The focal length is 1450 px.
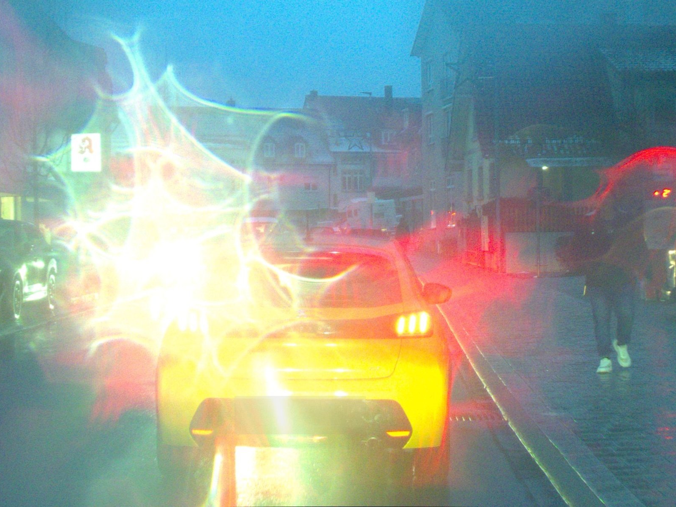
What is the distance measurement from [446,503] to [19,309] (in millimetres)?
16138

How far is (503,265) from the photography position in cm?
4584

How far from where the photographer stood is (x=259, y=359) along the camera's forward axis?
7.69 meters

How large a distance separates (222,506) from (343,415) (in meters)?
0.79

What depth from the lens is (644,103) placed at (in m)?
43.5

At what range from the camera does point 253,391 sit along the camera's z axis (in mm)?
7643

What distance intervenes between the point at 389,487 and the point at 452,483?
13.1 inches

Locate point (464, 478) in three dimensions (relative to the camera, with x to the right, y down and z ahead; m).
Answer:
(0.69, 1.22, 7.89)

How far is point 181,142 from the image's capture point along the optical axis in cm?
4834

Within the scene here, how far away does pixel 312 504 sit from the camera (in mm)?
7566

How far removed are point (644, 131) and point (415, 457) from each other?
36940mm

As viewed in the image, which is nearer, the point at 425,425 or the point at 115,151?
the point at 425,425

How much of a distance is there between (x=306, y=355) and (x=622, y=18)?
5951cm

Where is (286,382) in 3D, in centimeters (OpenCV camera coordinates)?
(-27, 68, 769)

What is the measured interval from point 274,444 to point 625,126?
38056 millimetres

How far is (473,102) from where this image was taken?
58.7 metres

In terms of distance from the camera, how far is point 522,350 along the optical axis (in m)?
17.0

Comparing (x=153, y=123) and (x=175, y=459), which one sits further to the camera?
(x=153, y=123)

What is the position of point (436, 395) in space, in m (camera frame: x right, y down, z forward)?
(0.53, 0.76, 7.75)

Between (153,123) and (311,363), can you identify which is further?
(153,123)

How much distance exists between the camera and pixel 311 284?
7.92 m

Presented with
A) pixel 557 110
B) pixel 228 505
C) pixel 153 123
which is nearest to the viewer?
pixel 228 505

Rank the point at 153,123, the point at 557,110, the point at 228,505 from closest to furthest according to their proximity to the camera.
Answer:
the point at 228,505 < the point at 153,123 < the point at 557,110
